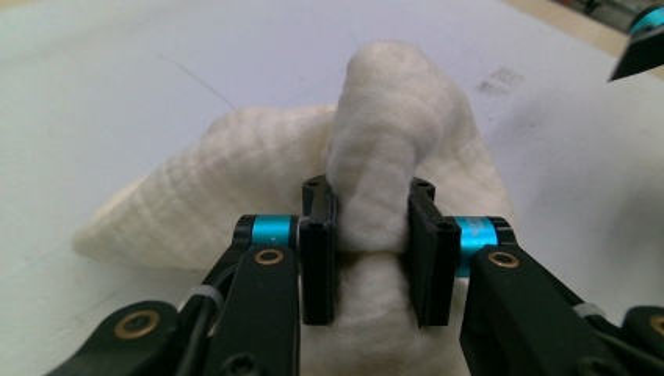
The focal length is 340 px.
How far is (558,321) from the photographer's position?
5.3cm

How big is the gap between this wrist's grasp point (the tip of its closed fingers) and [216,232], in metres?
0.054

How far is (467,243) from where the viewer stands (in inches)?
3.14

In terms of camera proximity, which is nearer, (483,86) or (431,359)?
(431,359)

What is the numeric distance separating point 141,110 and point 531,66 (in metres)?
0.313

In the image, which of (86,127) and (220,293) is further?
(86,127)

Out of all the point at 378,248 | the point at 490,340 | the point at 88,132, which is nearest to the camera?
the point at 490,340

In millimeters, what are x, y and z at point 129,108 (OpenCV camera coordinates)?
(-125, -49, 207)

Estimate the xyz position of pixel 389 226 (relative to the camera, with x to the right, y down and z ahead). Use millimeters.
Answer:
(15, 10, 90)

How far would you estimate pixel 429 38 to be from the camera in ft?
0.995

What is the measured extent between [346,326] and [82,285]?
128 mm

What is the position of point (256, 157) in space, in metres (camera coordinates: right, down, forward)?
(-0.027, -0.011, 0.120)

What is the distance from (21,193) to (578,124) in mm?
359

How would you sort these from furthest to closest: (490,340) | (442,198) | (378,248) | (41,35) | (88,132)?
(41,35)
(88,132)
(442,198)
(378,248)
(490,340)

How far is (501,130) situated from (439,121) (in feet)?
0.568

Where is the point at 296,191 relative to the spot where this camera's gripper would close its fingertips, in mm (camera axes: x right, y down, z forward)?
(-23, -6, 11)

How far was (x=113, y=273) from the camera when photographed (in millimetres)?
150

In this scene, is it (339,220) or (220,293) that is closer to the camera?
(220,293)

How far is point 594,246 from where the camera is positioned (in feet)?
0.641

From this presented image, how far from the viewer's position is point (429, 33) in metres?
0.308

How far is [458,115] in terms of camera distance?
109mm

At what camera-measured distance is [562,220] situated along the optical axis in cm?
20.3

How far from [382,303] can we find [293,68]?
20.9 cm

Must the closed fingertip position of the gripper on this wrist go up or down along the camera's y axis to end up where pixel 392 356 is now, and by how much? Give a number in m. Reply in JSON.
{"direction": "down", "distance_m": 0.033}

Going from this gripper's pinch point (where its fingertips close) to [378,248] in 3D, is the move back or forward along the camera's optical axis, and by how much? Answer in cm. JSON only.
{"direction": "back", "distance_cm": 2.4}

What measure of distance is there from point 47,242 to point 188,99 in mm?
111

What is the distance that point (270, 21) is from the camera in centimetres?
28.4
